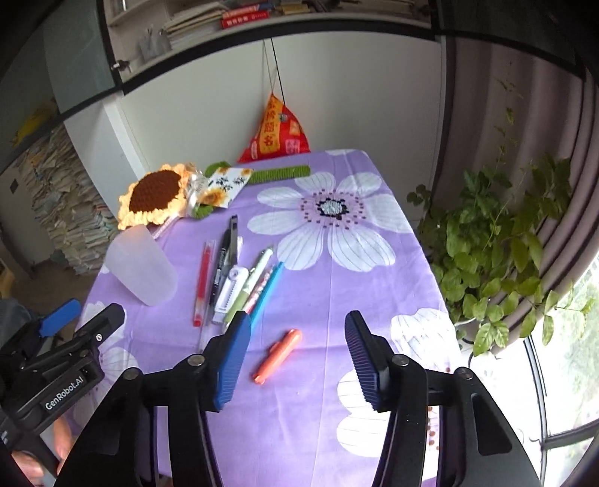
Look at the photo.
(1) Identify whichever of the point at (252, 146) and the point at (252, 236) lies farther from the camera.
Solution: the point at (252, 146)
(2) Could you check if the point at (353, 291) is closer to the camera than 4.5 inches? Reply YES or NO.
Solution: NO
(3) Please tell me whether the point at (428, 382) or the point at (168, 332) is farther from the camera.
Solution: the point at (168, 332)
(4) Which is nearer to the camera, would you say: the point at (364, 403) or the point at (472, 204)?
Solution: the point at (364, 403)
